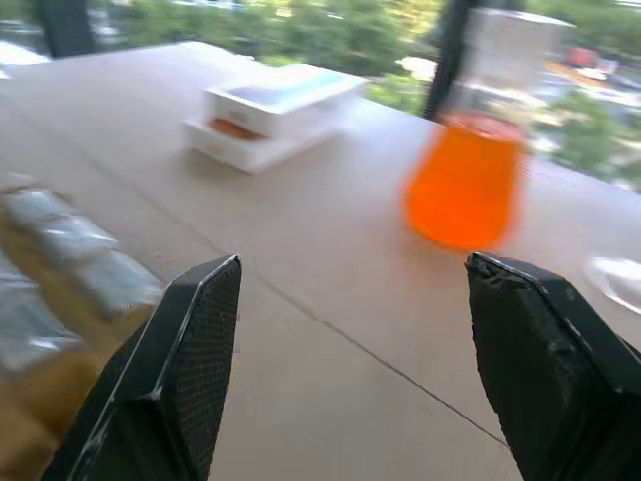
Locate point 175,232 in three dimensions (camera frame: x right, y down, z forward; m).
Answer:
(-0.104, -0.005, 0.297)

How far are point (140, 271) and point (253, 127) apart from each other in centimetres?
19.6

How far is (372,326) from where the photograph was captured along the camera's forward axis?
24.5cm

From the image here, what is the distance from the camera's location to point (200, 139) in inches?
15.37

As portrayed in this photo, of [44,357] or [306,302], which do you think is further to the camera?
[306,302]

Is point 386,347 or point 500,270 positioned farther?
point 386,347

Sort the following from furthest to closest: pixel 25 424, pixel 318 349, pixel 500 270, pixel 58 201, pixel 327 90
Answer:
pixel 327 90 > pixel 58 201 > pixel 318 349 > pixel 25 424 > pixel 500 270

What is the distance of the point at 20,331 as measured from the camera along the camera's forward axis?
17.1cm

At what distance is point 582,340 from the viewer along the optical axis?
0.06 m

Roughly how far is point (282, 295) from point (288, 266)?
0.03 metres

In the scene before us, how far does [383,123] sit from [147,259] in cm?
37.6

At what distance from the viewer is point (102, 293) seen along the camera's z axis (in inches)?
7.71

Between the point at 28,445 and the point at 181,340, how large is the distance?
0.443 feet

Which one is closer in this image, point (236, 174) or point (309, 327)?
point (309, 327)

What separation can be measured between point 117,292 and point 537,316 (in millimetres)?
188

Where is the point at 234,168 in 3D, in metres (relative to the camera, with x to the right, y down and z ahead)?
(-0.079, -0.069, 0.390)

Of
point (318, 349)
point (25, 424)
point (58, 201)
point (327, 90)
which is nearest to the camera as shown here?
point (25, 424)

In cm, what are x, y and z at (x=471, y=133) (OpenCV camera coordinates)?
(10.3, -7.0, 26.1)

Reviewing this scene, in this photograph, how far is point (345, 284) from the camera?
27.3cm

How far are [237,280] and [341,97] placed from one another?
40.5 centimetres

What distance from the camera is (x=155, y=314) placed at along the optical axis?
69mm

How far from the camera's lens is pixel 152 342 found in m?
0.06

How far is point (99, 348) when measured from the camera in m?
0.17
